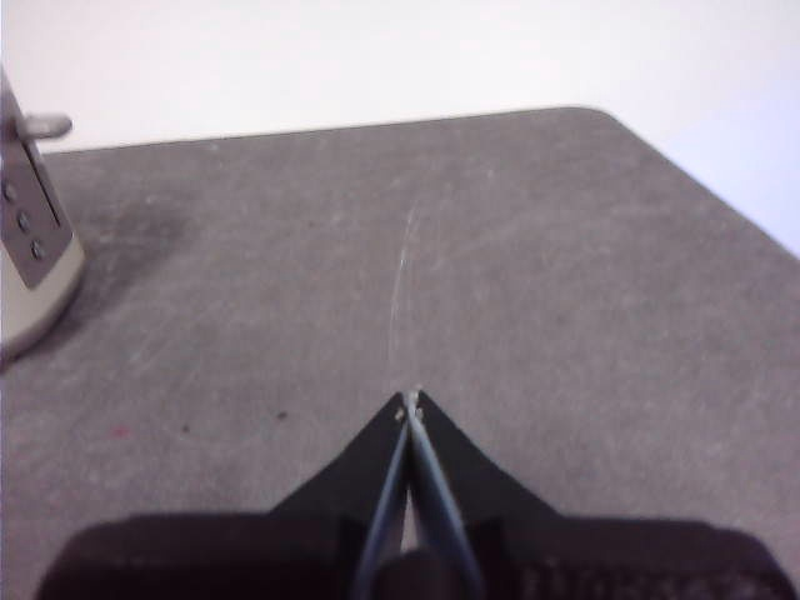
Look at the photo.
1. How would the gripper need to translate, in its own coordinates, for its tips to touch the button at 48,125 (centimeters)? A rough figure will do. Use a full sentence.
Relative to the gripper's fingertips, the button at 48,125 is positioned 23cm to the left, 4cm up and 27cm forward.
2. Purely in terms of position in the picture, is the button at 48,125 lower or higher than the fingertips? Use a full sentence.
In the picture, the button at 48,125 appears higher than the fingertips.
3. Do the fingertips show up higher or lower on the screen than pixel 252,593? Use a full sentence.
The fingertips are higher in the shot.
